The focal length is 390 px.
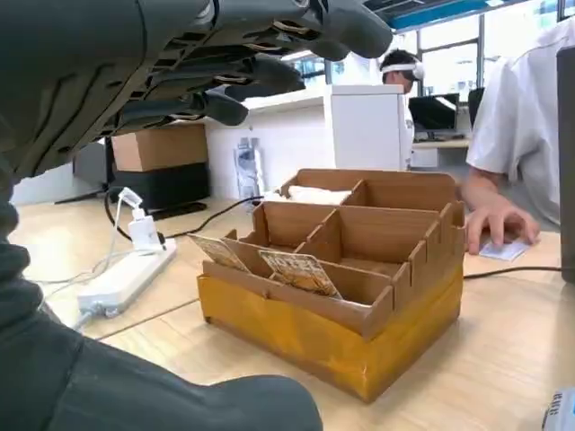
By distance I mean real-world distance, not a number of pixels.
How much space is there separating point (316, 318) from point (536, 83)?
0.662 m

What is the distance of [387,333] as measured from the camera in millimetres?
255

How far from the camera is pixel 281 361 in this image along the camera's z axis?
0.310 metres

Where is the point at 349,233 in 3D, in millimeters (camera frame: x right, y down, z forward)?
(56, 17, 344)

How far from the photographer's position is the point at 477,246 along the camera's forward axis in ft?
1.669

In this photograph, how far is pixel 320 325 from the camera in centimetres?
26.4

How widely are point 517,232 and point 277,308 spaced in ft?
1.361

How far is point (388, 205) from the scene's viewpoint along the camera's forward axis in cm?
35.8

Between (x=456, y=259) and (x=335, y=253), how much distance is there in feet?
0.338

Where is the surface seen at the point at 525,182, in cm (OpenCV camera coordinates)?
(46.4, -6.4, 74.0)

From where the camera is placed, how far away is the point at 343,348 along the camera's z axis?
0.835 feet

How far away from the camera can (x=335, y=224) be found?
34.5 cm

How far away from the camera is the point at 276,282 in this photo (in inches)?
11.38

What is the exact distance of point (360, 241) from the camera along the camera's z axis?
1.115 feet

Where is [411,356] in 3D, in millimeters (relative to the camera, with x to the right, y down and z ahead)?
(94, 106, 286)
